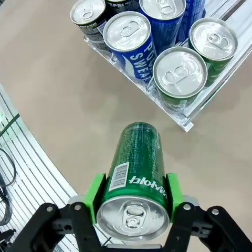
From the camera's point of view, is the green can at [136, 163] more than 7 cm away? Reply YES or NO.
YES.

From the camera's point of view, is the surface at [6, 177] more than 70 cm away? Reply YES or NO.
NO.

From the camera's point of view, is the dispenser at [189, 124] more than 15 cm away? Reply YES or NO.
YES.

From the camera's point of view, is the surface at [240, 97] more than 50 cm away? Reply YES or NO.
NO.

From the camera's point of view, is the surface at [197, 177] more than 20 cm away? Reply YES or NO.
YES.

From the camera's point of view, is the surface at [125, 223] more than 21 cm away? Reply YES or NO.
NO.

